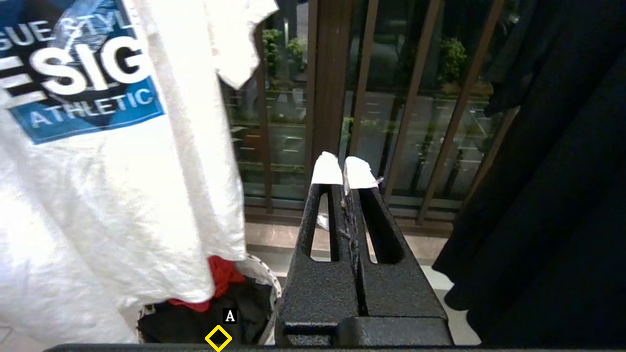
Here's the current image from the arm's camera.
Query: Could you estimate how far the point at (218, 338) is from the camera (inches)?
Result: around 29.6 inches
